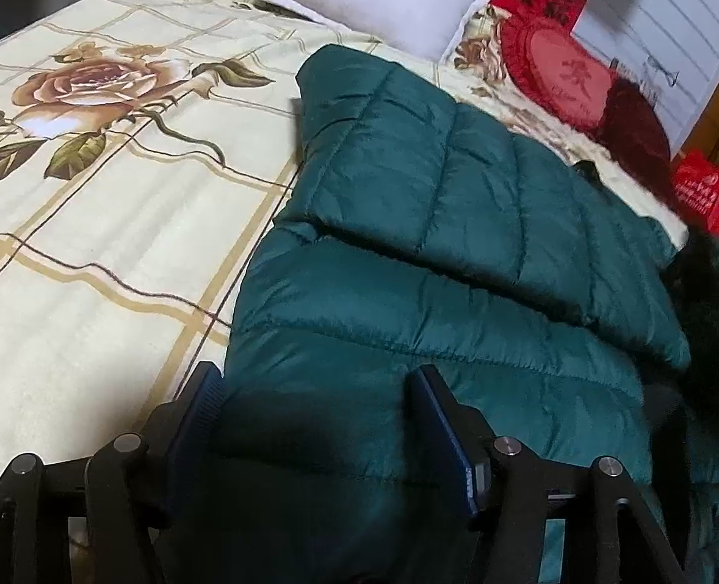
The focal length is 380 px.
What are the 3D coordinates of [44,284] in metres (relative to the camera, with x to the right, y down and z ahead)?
(-0.125, -0.002, 0.113)

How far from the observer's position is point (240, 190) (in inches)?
7.33

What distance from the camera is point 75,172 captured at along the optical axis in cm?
15.4

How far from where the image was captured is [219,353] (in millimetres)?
127

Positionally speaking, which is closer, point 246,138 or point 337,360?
point 337,360

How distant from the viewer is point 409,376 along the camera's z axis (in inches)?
4.81

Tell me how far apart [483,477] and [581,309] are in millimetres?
125

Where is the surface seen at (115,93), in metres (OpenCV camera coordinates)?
(-0.183, -0.155, 0.215)

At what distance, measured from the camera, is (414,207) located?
0.16 meters

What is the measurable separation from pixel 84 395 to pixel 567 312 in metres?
0.20

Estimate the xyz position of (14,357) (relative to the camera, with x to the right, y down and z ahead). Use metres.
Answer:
(-0.122, 0.025, 0.091)

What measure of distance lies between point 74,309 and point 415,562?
147 millimetres

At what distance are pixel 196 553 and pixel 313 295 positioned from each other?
93 millimetres

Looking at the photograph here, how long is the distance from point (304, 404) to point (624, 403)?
0.16 metres

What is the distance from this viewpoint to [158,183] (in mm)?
169

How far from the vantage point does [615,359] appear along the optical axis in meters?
0.17

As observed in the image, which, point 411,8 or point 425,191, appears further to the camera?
point 411,8

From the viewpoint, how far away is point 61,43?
0.25m

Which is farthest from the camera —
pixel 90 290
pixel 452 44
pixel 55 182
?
pixel 452 44

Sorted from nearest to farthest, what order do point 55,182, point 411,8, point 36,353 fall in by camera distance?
1. point 36,353
2. point 55,182
3. point 411,8

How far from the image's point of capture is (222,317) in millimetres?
137

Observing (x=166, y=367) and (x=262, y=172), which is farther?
(x=262, y=172)

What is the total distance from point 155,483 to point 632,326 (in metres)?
0.22
